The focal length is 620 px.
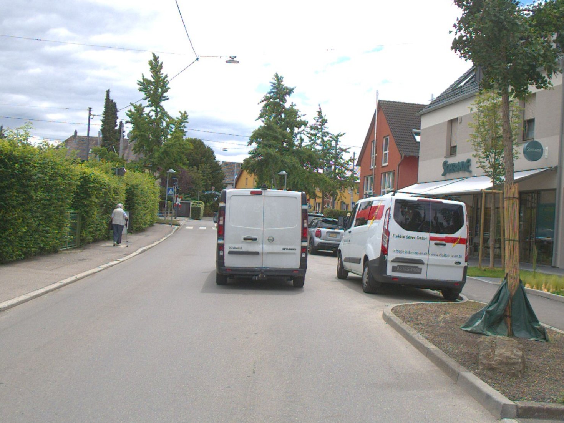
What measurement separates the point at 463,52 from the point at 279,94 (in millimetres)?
46666

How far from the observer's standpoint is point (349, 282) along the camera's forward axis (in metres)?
14.5

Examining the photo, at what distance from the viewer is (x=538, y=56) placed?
25.0 ft

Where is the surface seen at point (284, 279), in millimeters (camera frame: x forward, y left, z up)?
(12049, -47, -1257)

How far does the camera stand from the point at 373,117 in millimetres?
48749

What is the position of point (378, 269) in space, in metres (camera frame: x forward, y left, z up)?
(12.13, -1.88, -1.09)

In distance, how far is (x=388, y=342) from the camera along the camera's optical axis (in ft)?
24.0

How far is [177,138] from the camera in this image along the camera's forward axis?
5293cm

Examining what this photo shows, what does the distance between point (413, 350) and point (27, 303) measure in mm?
6287

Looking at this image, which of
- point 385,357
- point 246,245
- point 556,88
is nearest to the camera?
point 385,357

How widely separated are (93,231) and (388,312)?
15.7 meters

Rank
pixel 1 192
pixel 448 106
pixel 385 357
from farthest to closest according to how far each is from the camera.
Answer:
pixel 448 106 → pixel 1 192 → pixel 385 357

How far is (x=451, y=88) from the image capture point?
1323 inches

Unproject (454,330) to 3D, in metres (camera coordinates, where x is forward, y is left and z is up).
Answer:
(7.75, -2.15, -1.42)

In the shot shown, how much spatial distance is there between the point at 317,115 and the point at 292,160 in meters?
19.2

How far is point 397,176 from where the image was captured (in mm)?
43642

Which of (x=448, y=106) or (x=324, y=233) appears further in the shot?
(x=448, y=106)

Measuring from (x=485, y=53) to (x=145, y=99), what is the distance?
159ft

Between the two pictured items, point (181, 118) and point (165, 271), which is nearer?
point (165, 271)

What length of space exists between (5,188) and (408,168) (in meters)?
33.2

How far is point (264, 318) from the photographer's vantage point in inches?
347

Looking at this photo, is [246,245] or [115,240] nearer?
[246,245]

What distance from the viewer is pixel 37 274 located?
13170 mm
